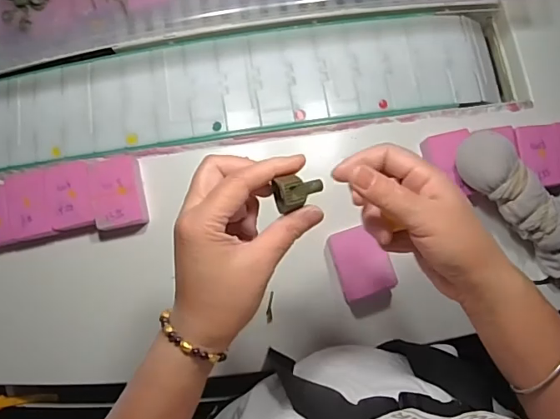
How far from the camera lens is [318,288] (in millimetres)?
554

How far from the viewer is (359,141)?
56.7 centimetres

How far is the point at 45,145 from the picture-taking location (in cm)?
55.4

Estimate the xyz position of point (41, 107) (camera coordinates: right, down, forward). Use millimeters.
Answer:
(-288, -121, 562)

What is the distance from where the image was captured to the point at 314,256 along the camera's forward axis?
1.819ft

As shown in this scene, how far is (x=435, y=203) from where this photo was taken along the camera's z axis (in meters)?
0.33

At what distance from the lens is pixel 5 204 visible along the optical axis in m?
0.53

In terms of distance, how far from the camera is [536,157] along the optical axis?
0.54 metres

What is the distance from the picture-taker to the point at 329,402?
0.36 meters

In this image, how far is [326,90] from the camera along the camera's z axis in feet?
1.86
